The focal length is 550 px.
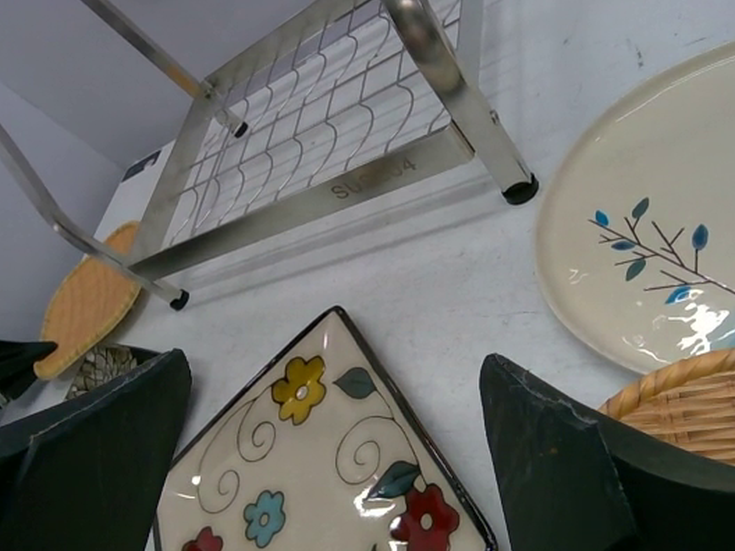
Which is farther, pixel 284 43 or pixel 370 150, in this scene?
pixel 284 43

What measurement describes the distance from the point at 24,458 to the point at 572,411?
90 mm

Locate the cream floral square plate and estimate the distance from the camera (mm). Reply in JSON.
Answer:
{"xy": [315, 507], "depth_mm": 320}

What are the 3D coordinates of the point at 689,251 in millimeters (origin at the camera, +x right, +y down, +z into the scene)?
(156, -12, 267)

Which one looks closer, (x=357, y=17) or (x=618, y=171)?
(x=618, y=171)

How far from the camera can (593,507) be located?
3.12 inches

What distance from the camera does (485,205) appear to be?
0.380 metres

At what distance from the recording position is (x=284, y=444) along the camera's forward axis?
361 millimetres

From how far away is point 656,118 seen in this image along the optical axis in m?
0.319

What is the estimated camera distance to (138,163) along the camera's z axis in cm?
94.2

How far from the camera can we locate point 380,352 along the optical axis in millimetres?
368

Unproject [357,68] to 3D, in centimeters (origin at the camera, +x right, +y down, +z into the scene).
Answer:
(-1.2, -22.3, 60.2)

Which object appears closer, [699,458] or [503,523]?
[699,458]

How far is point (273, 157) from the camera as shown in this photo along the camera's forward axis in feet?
2.032

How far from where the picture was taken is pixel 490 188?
1.263ft

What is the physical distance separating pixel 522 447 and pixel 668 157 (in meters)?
0.250

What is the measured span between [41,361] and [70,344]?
0.159 feet

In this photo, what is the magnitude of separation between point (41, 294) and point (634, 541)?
0.962 metres
